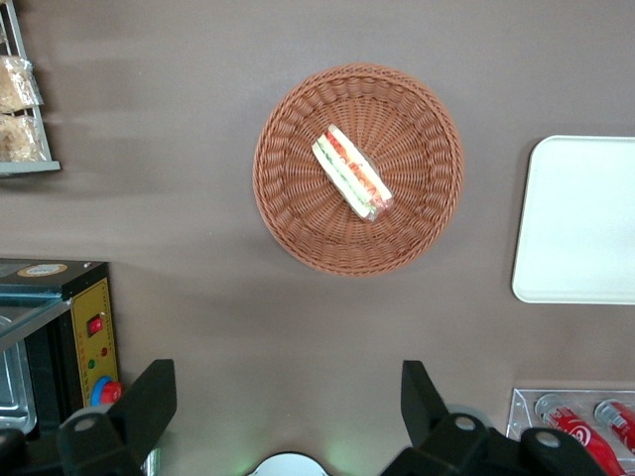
Width-wise, the sandwich at pixel (352, 174) comes in at 5cm.
The sandwich at pixel (352, 174) and the table at pixel (198, 297) sit about 34cm from each other.
